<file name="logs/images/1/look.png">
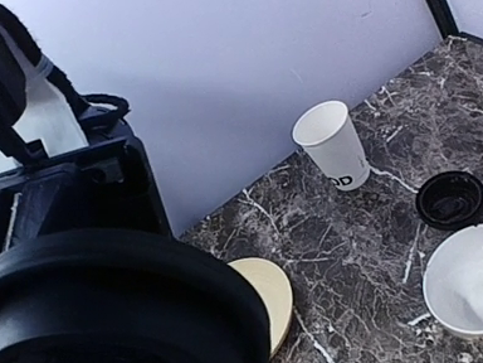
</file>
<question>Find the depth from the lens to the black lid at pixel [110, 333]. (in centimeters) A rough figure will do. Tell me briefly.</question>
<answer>8 cm, roughly.</answer>
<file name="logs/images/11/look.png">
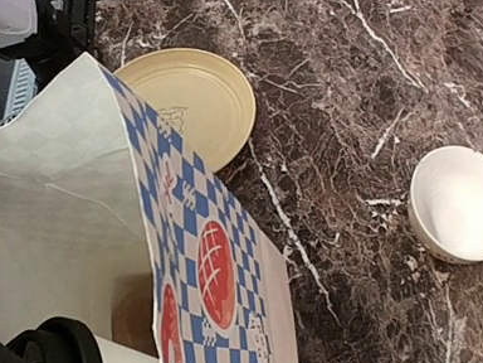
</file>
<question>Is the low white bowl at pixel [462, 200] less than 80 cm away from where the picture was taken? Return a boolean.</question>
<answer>true</answer>
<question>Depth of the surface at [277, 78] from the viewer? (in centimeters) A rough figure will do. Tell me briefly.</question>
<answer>Depth: 53 cm.</answer>
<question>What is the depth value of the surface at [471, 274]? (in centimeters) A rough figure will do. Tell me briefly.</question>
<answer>40 cm from the camera.</answer>
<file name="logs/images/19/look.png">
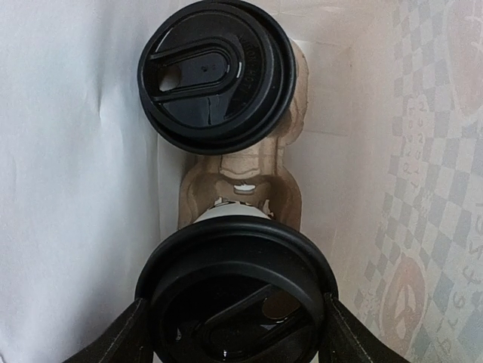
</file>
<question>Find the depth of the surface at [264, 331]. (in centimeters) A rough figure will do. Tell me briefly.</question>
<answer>About 9 cm from the camera.</answer>
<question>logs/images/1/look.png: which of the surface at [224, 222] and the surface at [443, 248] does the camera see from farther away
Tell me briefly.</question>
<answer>The surface at [224, 222], I'd say.</answer>
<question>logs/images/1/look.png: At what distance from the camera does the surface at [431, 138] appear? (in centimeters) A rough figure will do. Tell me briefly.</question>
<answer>Maybe 61 cm.</answer>
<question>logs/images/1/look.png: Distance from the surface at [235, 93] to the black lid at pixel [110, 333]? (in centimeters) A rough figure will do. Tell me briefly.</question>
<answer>I'd say 70 cm.</answer>
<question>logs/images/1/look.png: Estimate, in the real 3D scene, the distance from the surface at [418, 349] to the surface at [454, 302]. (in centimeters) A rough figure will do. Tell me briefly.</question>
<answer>The distance is about 6 cm.</answer>
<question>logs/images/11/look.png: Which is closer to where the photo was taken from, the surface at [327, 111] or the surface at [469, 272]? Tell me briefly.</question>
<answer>The surface at [469, 272] is closer.</answer>
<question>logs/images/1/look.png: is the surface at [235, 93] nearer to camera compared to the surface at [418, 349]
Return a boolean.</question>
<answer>false</answer>
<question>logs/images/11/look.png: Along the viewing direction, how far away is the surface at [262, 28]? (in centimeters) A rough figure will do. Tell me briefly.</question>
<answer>Roughly 57 cm from the viewpoint.</answer>
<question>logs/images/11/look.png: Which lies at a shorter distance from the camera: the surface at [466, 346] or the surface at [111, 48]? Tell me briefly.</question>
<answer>The surface at [466, 346] is the nearer one.</answer>
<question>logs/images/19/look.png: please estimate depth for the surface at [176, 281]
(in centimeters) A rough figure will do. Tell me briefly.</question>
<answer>I'd estimate 8 cm.</answer>
